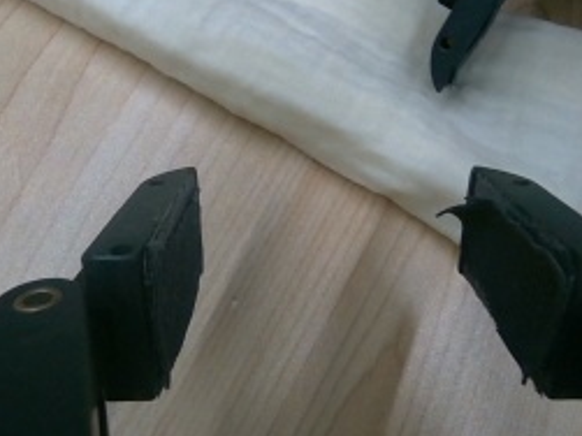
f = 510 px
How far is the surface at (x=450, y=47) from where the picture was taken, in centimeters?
12.2cm
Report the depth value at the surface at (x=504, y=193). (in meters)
0.085m
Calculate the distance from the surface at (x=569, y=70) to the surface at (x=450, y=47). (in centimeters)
3.4cm
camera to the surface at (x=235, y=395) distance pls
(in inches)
4.5in
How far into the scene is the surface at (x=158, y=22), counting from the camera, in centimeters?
13.4cm
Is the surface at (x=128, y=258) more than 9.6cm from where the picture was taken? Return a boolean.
False
